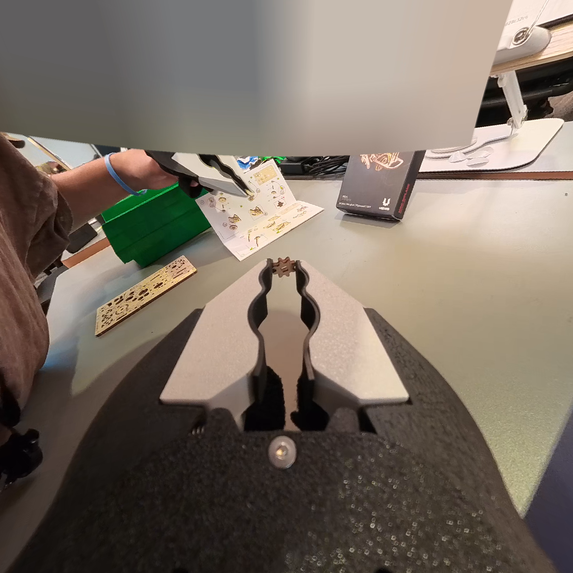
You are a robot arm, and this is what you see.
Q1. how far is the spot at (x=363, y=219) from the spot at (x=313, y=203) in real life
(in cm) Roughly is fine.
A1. 13 centimeters

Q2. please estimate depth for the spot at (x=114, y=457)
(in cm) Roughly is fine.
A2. 5 centimeters

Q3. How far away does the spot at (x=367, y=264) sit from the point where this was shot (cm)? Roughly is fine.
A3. 26 centimeters

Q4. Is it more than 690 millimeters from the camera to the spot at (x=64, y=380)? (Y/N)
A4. N

